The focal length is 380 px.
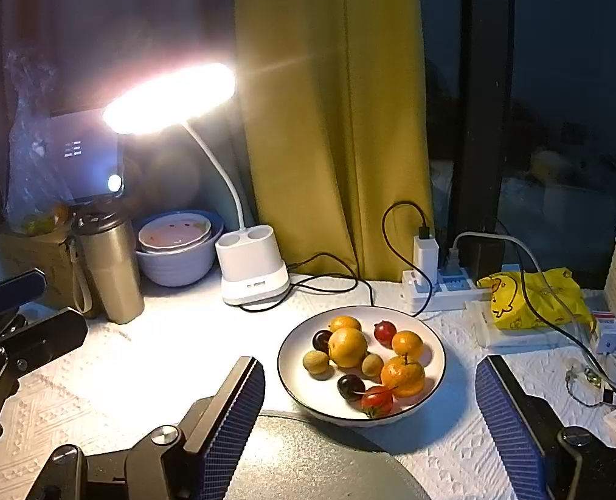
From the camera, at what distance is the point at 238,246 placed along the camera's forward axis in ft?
1.777

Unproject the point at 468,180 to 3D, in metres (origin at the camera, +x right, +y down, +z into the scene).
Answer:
(0.229, -0.103, 0.501)

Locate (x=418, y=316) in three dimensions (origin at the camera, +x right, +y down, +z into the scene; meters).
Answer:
(0.144, 0.088, 0.470)

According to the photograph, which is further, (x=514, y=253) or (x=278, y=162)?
(x=278, y=162)

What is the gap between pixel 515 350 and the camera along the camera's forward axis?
1.254ft

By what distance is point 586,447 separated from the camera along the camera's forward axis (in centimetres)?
5.6

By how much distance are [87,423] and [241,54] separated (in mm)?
480

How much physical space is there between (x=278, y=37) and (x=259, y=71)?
0.055 m

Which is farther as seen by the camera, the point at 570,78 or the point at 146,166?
the point at 146,166

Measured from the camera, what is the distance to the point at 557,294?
374 mm

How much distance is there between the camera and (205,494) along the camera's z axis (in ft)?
0.226

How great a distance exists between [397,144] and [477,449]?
1.156 feet

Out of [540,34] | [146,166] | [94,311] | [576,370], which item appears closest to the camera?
[576,370]

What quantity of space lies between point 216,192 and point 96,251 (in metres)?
0.199

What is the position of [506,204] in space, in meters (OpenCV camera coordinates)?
(0.304, -0.073, 0.518)

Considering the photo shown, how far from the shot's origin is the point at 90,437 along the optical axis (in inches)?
12.49

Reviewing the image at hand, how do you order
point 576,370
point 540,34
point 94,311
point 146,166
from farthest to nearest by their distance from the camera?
point 146,166
point 94,311
point 540,34
point 576,370

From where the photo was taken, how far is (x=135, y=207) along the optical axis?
0.607m

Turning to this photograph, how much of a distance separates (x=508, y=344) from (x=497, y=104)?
1.061 ft

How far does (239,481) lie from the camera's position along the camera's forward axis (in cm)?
28.0

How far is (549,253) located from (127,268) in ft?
2.181

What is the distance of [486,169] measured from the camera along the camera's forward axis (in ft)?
1.597

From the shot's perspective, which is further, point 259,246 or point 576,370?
point 259,246
